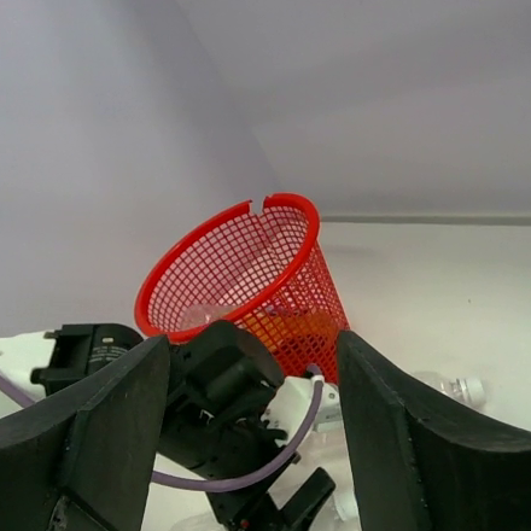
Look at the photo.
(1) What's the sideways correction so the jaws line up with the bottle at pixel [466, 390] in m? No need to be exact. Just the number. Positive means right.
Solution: 0.21
